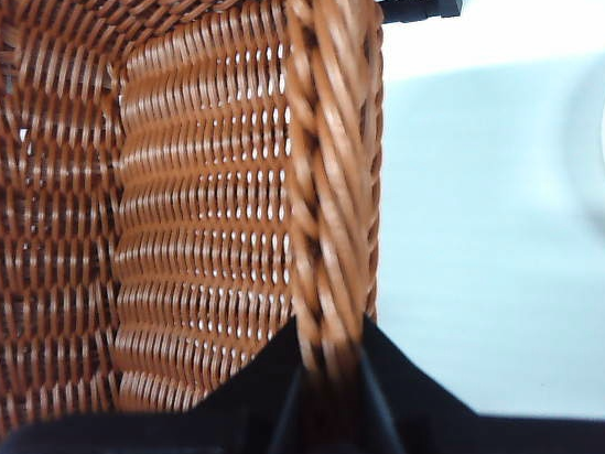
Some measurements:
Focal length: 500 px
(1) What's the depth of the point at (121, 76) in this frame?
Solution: 253 millimeters.
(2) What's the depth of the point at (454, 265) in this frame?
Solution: 337 millimeters.
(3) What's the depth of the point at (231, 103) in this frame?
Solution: 206 millimeters.
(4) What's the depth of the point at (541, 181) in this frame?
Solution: 330 millimeters.
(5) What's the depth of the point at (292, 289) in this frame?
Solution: 105 millimeters.
